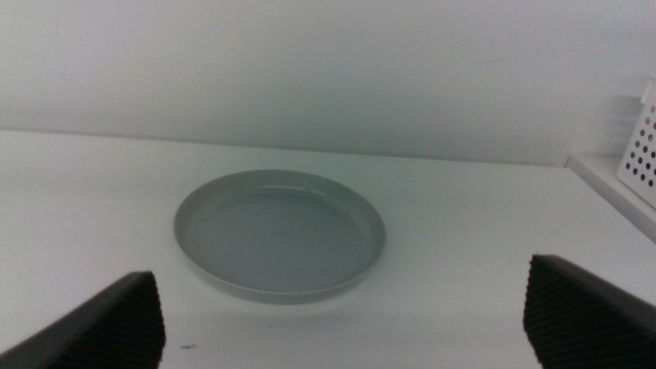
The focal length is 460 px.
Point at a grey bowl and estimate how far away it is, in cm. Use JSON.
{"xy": [279, 235], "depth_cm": 43.0}
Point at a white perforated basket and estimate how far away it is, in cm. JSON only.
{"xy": [640, 144], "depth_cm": 56.1}
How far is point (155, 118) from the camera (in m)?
0.608
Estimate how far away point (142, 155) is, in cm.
52.6
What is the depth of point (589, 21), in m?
0.586
